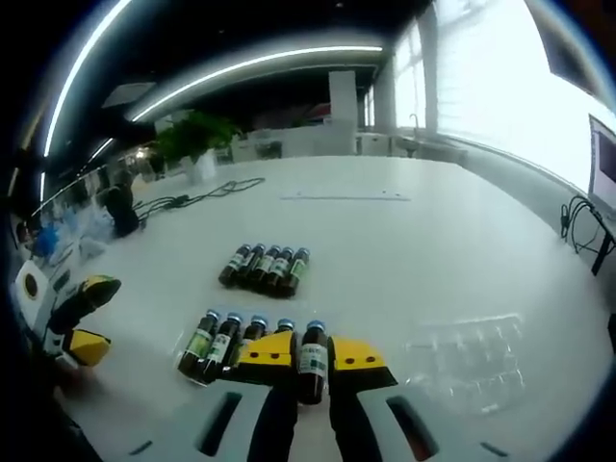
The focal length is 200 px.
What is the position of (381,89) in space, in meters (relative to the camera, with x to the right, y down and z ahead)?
(1.372, -3.233, 3.481)

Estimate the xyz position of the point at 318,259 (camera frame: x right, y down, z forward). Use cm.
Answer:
(-0.1, 2.9, 25.4)

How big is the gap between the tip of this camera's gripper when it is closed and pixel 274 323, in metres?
0.073

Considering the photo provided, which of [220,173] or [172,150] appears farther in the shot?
[220,173]

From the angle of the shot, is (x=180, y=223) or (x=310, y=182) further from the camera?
(x=310, y=182)

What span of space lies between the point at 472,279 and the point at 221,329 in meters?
0.274

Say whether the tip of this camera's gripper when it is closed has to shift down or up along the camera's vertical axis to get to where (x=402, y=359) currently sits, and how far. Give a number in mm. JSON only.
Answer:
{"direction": "down", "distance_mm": 43}

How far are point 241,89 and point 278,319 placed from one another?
5337mm

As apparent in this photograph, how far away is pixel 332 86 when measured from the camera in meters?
3.841

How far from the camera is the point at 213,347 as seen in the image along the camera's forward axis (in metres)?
0.125

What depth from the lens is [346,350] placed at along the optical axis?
0.083m

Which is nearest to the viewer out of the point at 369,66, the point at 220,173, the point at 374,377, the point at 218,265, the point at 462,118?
the point at 374,377

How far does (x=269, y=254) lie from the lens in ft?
0.783

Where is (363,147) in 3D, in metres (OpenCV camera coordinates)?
(0.620, -1.253, 2.633)

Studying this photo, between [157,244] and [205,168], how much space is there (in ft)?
1.754

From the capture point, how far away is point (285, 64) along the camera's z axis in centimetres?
308.0

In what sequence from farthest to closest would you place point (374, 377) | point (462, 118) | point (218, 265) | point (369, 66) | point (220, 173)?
point (369, 66)
point (462, 118)
point (220, 173)
point (218, 265)
point (374, 377)

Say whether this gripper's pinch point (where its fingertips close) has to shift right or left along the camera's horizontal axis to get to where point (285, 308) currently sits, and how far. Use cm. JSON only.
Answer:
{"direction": "left", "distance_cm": 4.4}

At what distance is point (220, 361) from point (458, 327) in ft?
0.675

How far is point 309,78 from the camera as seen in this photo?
3.762 metres

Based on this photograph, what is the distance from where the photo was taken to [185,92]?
2897 millimetres

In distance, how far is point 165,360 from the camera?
124 mm

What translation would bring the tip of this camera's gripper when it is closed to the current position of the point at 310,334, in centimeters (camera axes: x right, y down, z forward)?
(-1.7, 1.2, 0.2)

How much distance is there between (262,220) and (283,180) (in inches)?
10.54

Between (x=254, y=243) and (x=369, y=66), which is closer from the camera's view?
(x=254, y=243)

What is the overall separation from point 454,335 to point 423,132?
252.2 centimetres

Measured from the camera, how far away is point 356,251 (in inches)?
10.38
